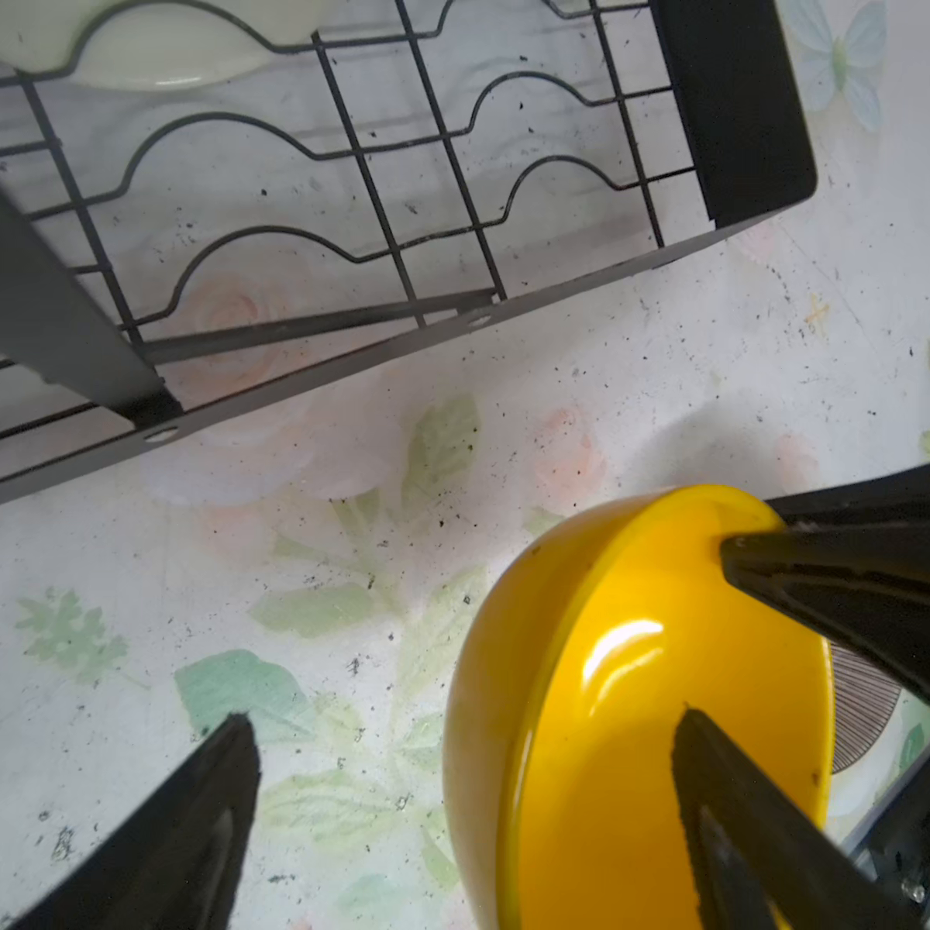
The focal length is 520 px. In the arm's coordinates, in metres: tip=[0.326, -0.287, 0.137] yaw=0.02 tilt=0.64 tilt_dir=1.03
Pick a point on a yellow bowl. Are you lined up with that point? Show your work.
Yellow bowl: at (613, 634)
Spot straight below the gripper: (463, 750)
Offset right in the image ≈ 0.058 m
Offset up in the image ≈ 0.005 m
Image right, in the arm's axes = (cos(yaw), sin(yaw)) = (cos(0.02), sin(0.02)) = (1.000, 0.020)
Image up, in the arm's axes = (-sin(yaw), cos(yaw)) = (-0.020, 1.000)
Move = offset right × image right + offset up × image up = 0.058 × (1.000, 0.020) + 0.005 × (-0.020, 1.000) = (0.058, 0.006) m
Target = tip + move = (0.326, -0.287) + (0.058, 0.006) = (0.384, -0.281) m
Distance to move = √(0.058² + 0.006²) = 0.058 m
Lined up (within 0.02 m)? 0.058 ≥ 0.02, so no
